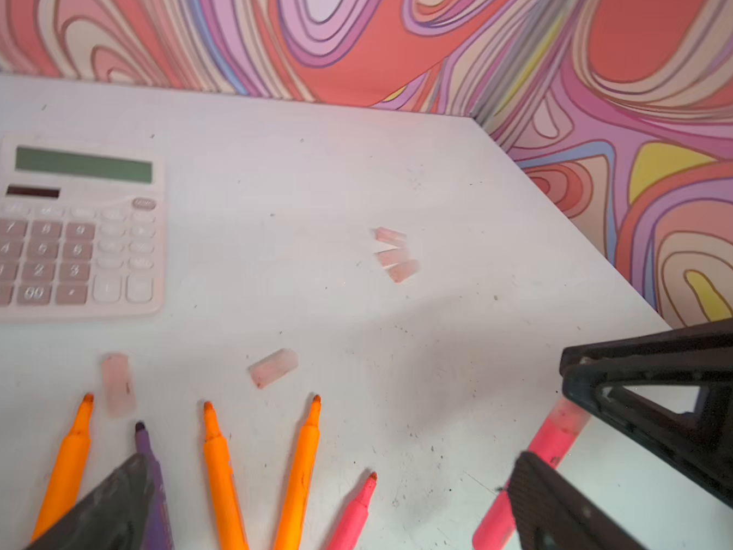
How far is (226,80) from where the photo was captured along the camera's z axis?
20.42 inches

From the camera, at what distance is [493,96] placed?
841 mm

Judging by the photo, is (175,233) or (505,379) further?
(505,379)

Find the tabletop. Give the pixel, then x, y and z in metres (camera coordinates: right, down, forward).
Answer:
[315, 174], at (-0.068, -0.123, 0.472)

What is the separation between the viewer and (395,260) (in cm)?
43.4

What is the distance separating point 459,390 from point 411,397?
0.183 feet

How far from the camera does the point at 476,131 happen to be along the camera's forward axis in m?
0.778

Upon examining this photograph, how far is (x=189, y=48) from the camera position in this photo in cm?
46.4

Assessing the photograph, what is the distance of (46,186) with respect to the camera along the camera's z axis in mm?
268

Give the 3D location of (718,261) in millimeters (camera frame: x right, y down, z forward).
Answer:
(525, -20, 605)

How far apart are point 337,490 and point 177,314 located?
17.6 centimetres

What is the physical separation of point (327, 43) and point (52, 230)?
46.7 cm

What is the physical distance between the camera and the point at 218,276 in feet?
1.053

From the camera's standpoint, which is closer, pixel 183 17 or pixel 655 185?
pixel 183 17

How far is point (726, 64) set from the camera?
56.9 centimetres

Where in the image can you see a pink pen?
(545, 451)

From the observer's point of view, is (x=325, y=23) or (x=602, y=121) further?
(x=602, y=121)

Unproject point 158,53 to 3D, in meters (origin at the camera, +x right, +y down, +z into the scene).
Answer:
(-0.272, -0.270, 0.448)

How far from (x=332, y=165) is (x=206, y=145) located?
0.165 m
